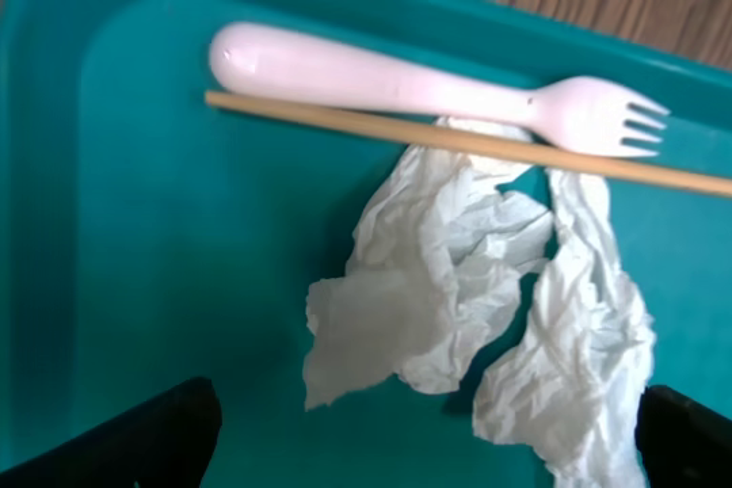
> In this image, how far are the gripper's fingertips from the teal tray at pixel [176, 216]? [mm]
109
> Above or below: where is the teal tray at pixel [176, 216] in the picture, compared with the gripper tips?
above
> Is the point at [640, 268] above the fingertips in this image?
yes
